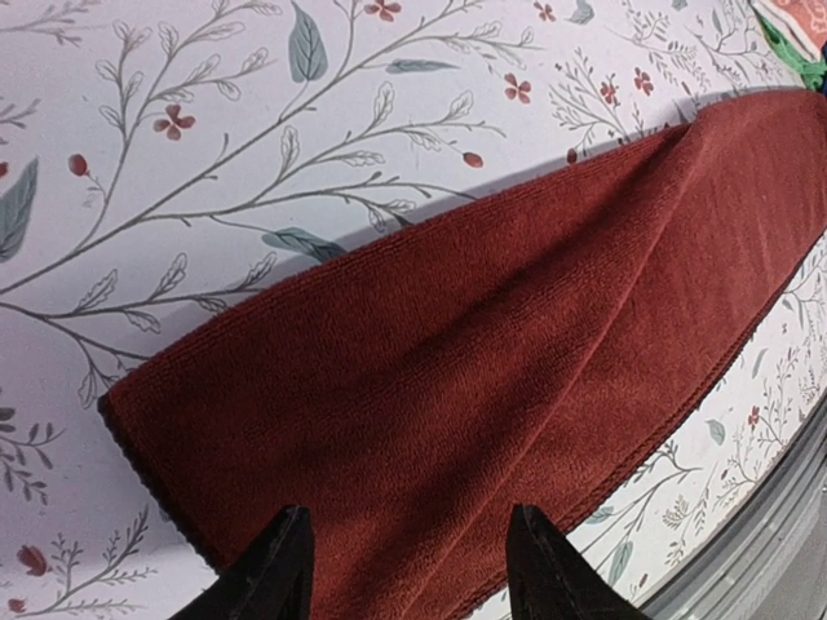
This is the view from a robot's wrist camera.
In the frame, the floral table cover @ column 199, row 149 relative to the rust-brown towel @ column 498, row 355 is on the left.
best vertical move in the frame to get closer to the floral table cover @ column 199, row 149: up
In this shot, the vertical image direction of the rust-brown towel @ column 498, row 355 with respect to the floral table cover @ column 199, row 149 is down.
